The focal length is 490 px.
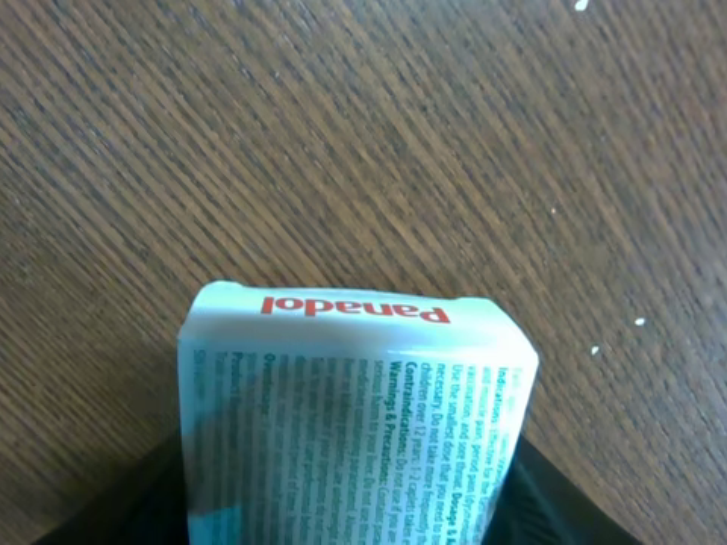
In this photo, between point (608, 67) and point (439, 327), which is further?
point (608, 67)

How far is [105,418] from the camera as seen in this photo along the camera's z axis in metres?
0.098

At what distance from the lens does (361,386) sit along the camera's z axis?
2.57 inches

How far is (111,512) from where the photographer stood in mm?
60

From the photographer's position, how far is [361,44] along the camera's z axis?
83 millimetres

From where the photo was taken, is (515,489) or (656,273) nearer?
(515,489)

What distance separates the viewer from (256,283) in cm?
9.3

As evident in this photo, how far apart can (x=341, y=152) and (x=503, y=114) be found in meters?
0.029

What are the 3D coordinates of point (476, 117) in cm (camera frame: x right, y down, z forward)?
(1.9, -2.7, 8.7)

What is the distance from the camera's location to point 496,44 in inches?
3.32

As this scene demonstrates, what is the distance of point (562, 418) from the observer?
0.106 meters

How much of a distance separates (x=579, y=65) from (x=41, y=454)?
13.0cm

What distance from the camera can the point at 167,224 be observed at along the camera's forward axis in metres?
0.088

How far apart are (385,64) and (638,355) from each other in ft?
0.247

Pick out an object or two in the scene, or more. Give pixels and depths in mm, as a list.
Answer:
- white Panadol box (350, 409): 66 mm

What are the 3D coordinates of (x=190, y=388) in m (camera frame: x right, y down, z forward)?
(-0.023, 0.015, 0.064)

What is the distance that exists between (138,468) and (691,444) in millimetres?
110

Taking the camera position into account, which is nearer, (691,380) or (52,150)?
(52,150)
